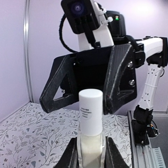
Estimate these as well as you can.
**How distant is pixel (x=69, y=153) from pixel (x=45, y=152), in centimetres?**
around 44.6 cm

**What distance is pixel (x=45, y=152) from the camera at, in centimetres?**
around 41.4 cm

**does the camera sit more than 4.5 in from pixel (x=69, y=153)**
no

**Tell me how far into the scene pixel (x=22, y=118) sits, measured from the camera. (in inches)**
around 25.2 in

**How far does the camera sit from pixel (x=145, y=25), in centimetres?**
around 55.5 cm

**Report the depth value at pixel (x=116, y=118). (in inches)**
around 25.9 in

